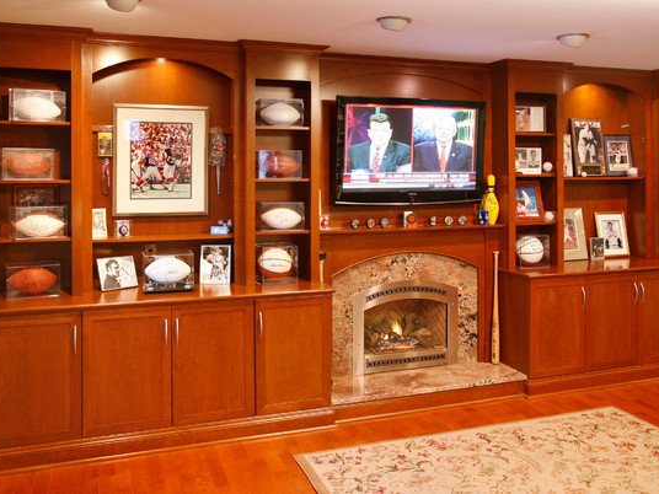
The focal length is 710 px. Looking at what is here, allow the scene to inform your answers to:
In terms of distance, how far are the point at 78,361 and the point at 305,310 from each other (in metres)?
1.35

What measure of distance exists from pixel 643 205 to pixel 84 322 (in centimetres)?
436

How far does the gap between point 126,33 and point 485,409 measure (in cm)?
335

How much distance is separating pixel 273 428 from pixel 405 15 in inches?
101

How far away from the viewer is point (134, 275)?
457 centimetres

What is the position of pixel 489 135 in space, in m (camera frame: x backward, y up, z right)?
(-5.38, 0.84, 1.22)

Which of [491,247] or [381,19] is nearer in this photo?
[381,19]

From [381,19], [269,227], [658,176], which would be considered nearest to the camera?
[381,19]

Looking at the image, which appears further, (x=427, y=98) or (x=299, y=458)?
(x=427, y=98)

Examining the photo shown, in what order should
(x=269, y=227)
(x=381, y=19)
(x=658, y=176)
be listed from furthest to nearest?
(x=658, y=176)
(x=269, y=227)
(x=381, y=19)

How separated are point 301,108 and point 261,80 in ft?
1.05

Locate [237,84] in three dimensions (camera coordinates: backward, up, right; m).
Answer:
(-4.61, 1.05, -0.59)

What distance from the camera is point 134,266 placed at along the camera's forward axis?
460cm

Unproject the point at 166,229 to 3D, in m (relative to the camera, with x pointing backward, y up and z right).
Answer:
(-4.70, 0.12, -1.06)

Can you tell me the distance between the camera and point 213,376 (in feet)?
14.1

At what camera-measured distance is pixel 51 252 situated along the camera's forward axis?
4.44 meters

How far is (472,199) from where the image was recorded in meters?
5.31

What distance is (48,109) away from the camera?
417 cm

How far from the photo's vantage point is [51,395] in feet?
13.1

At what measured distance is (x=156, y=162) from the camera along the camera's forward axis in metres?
4.61

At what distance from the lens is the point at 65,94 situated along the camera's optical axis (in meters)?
4.27

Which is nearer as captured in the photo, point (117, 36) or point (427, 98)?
point (117, 36)

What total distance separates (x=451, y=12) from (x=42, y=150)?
97.2 inches
